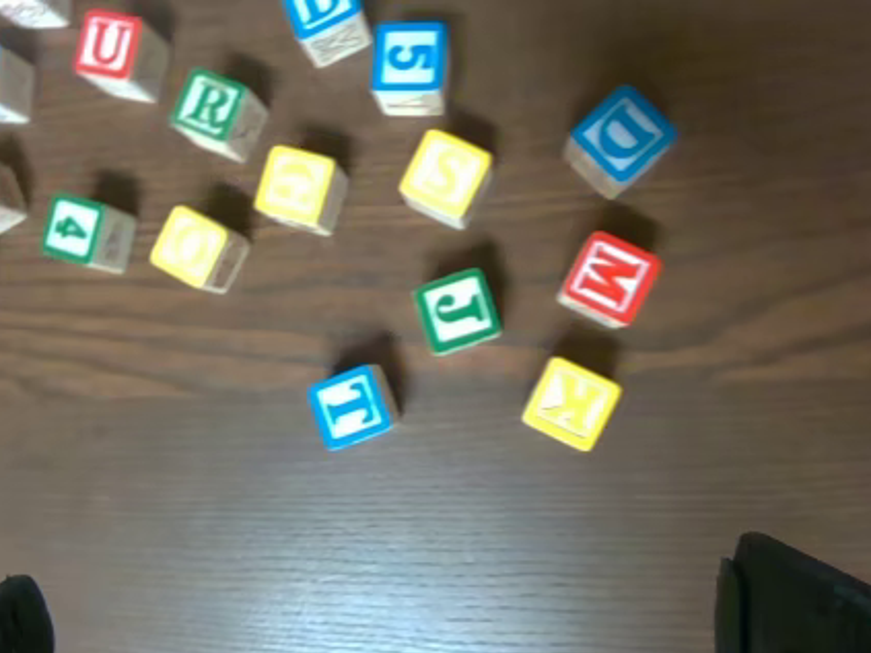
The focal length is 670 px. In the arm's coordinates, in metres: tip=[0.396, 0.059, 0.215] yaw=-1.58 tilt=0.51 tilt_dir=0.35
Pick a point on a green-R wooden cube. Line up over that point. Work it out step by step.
Green-R wooden cube: pixel (458, 307)
Spot straight below the gripper: (462, 464)
Offset right in the picture ≈ 0.001 m
Offset up in the picture ≈ 0.069 m
Picture right, in the arm's axes = (cos(yaw), sin(yaw)) = (cos(-1.58), sin(-1.58)) = (-0.009, -1.000)
Picture up, in the arm's axes = (-sin(yaw), cos(yaw)) = (1.000, -0.009)
Move = offset right × picture right + offset up × picture up = 0.001 × (-0.009, -1.000) + 0.069 × (1.000, -0.009) = (0.069, -0.002) m
New position = tip + move = (0.396, 0.059) + (0.069, -0.002) = (0.465, 0.057) m
Length of the move = √(0.069² + (-0.002)²) = 0.069 m
Lined up to begin with (within 0.02 m)? 0.069 ≥ 0.02, so no
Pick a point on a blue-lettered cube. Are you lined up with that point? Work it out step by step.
Blue-lettered cube: pixel (353, 400)
Spot straight below the gripper: (462, 464)
Offset right in the picture ≈ -0.044 m
Offset up in the picture ≈ 0.030 m
Picture right, in the arm's axes = (cos(yaw), sin(yaw)) = (cos(-1.58), sin(-1.58)) = (-0.009, -1.000)
Picture up, in the arm's axes = (-sin(yaw), cos(yaw)) = (1.000, -0.009)
Move = offset right × picture right + offset up × picture up = -0.044 × (-0.009, -1.000) + 0.030 × (1.000, -0.009) = (0.030, 0.044) m
New position = tip + move = (0.396, 0.059) + (0.030, 0.044) = (0.426, 0.103) m
Length of the move = √(0.030² + 0.044²) = 0.053 m
Lined up (within 0.02 m)? 0.053 ≥ 0.02, so no
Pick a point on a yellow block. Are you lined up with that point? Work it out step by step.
Yellow block: pixel (447, 172)
Spot straight below the gripper: (462, 464)
Offset right in the picture ≈ -0.003 m
Offset up in the picture ≈ 0.127 m
Picture right, in the arm's axes = (cos(yaw), sin(yaw)) = (cos(-1.58), sin(-1.58)) = (-0.009, -1.000)
Picture up, in the arm's axes = (-sin(yaw), cos(yaw)) = (1.000, -0.009)
Move = offset right × picture right + offset up × picture up = -0.003 × (-0.009, -1.000) + 0.127 × (1.000, -0.009) = (0.127, 0.002) m
New position = tip + move = (0.396, 0.059) + (0.127, 0.002) = (0.523, 0.061) m
Length of the move = √(0.127² + 0.002²) = 0.127 m
Lined up (within 0.02 m)? 0.127 ≥ 0.02, so no
